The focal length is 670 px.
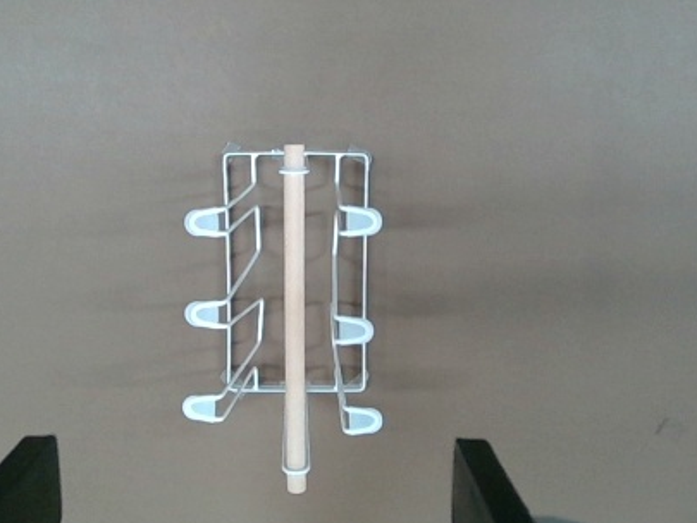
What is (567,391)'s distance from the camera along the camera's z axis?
0.677 m

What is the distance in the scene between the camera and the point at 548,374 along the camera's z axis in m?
0.672

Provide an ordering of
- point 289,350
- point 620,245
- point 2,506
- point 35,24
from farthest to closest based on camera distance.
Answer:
point 620,245, point 35,24, point 289,350, point 2,506

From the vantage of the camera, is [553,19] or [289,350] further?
[553,19]

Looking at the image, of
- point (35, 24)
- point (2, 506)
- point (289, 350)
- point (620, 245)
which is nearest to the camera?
point (2, 506)

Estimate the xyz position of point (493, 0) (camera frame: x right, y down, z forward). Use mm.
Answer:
(129, -234, 594)

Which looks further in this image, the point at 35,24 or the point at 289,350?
the point at 35,24

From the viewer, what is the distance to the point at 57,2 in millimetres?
569

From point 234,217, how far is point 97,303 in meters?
0.159

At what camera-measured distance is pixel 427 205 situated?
24.79 inches

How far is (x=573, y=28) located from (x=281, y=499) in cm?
53.2

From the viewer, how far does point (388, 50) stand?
0.597 metres

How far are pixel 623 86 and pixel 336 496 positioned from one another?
481 millimetres

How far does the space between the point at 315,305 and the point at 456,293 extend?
0.444 feet

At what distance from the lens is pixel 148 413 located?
0.656 metres

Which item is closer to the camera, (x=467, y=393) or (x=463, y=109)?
(x=463, y=109)

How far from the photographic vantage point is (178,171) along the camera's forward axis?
60.8 cm

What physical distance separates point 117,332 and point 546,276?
0.415 metres

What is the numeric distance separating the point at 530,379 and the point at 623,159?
0.745 feet

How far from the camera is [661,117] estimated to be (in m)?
0.626

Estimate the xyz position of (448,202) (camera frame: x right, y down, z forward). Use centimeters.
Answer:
(9.2, -5.6, 63.0)

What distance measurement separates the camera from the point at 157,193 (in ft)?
2.004

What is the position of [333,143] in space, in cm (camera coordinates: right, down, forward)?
(-1.5, -10.9, 61.1)
